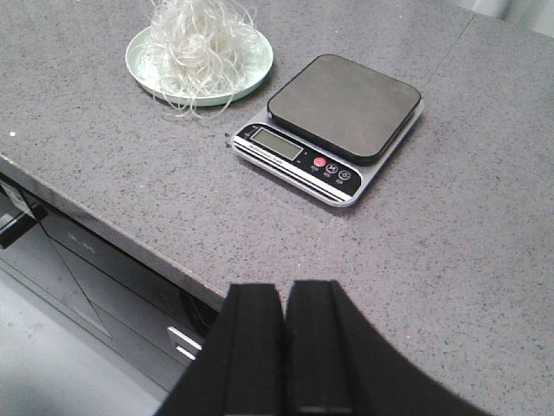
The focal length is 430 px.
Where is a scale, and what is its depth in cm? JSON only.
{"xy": [325, 133], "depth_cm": 43.9}
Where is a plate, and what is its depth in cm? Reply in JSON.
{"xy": [258, 65], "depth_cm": 54.9}
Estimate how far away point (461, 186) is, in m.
0.452
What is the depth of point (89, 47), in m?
0.572
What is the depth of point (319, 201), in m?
0.427
